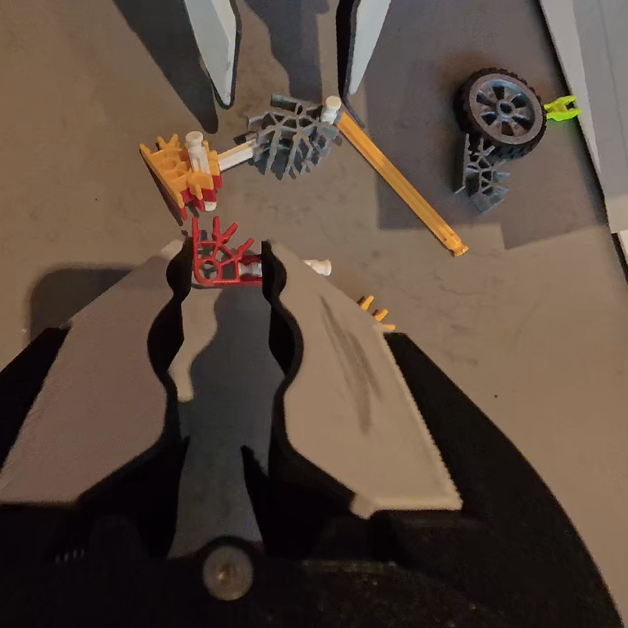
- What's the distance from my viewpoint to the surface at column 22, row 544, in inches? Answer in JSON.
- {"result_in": 2.1}
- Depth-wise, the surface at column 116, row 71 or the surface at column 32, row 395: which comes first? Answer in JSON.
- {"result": "surface at column 32, row 395"}
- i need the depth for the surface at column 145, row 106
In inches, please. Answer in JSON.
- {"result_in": 6.8}
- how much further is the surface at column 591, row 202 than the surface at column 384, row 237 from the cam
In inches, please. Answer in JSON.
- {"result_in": 1.6}
